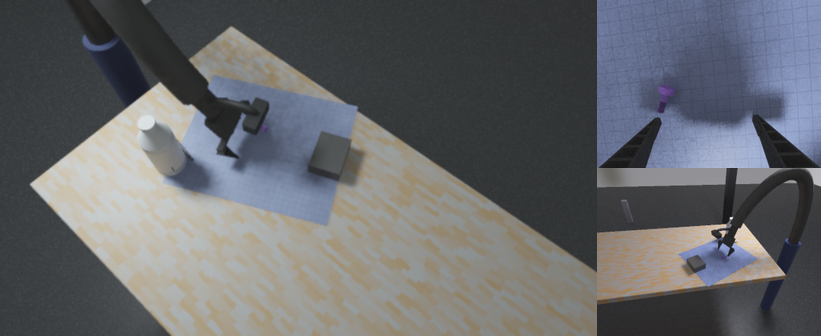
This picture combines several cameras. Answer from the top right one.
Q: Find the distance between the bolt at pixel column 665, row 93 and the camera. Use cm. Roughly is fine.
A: I'd say 11cm.
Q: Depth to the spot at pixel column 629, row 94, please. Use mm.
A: 126mm, roughly.
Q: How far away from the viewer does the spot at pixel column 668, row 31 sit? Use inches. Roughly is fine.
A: It's about 5in away.
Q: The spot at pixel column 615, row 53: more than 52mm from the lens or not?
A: Yes.
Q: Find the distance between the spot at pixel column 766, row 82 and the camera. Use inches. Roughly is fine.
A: Maybe 4in.
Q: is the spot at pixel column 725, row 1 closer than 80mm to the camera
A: No.
